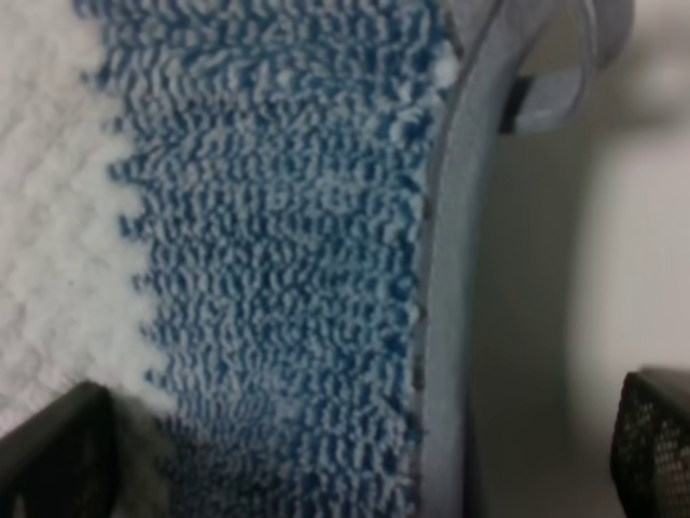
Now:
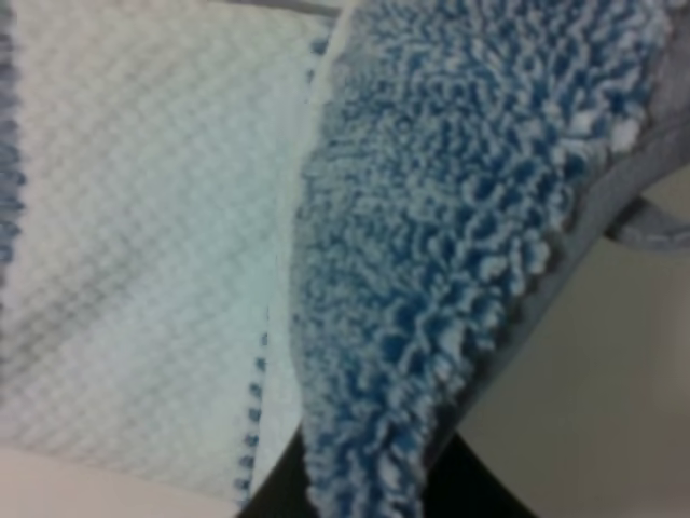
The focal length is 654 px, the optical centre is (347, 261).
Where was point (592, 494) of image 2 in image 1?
out of view
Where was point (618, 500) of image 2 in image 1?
out of view
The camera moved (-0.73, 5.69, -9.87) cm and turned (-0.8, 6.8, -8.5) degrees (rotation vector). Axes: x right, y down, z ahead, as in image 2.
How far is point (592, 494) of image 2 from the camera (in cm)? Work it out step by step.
Same point in image 1: out of view, so can't triangulate
Depth by eye ≈ 24.3 cm
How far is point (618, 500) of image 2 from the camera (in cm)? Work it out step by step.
Same point in image 1: out of view, so can't triangulate
Depth by eye ≈ 24.2 cm
